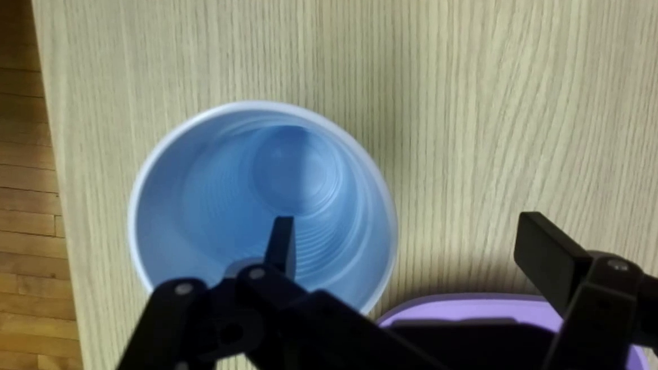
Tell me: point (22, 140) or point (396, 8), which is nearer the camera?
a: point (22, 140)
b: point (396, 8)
b
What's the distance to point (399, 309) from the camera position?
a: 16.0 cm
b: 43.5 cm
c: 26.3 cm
c
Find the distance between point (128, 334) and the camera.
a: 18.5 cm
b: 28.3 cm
b
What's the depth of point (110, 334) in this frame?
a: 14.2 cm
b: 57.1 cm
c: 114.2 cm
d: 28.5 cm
d
